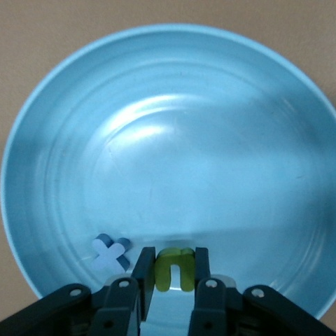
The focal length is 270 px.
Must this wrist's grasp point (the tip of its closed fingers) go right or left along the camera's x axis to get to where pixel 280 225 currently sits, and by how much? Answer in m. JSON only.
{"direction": "right", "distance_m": 0.065}

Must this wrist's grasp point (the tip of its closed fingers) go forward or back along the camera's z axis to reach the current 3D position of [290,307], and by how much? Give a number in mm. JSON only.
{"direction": "back", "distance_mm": 67}

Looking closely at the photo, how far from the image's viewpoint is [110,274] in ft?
0.608

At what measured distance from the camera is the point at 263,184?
156mm

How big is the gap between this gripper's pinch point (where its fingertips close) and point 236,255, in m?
0.041

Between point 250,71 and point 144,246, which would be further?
point 144,246

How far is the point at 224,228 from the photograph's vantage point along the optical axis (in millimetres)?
166

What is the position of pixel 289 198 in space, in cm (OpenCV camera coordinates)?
(7.2, 1.8, 15.4)

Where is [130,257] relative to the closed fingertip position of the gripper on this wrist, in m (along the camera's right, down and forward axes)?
(-0.028, -0.005, 0.018)

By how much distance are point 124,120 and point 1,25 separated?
0.092 m

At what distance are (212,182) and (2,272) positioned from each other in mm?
169

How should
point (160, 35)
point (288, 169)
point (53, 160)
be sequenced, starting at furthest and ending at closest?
point (53, 160)
point (288, 169)
point (160, 35)

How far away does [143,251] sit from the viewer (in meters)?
0.156

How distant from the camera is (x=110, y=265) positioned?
17.9cm

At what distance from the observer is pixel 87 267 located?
18.7 cm

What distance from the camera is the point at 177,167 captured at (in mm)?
164

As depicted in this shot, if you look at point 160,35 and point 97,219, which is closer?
point 160,35

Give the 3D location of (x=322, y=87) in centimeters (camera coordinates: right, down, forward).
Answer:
(8.6, -4.5, 14.4)

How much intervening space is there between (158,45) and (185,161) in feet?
0.213

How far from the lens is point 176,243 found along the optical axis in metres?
0.174

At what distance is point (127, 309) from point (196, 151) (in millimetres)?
93

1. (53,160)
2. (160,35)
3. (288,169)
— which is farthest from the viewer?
(53,160)

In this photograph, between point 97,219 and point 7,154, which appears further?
point 97,219

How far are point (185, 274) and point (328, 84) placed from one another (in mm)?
132

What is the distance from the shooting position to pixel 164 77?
15.0cm

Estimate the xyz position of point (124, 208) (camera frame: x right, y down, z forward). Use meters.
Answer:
(-0.027, 0.026, 0.175)

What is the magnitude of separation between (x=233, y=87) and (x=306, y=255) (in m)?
0.107
